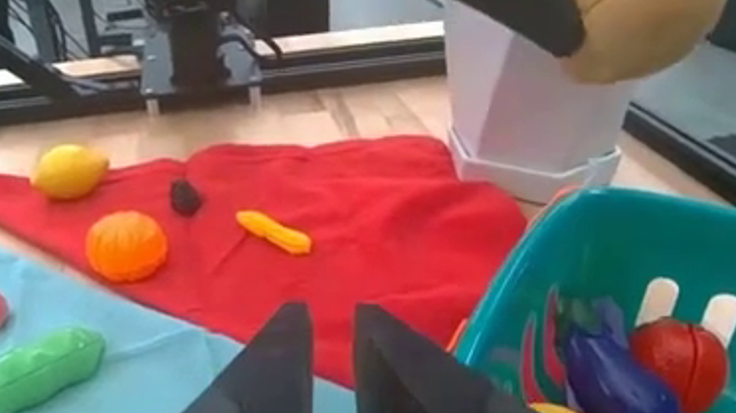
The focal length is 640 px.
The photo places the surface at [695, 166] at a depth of 54 cm.
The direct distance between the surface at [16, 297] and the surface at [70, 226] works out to 8 cm.
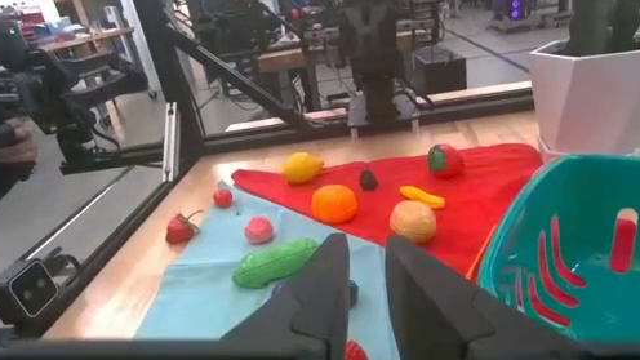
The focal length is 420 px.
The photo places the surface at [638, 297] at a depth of 30 cm.
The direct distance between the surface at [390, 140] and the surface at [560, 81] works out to 30 cm.
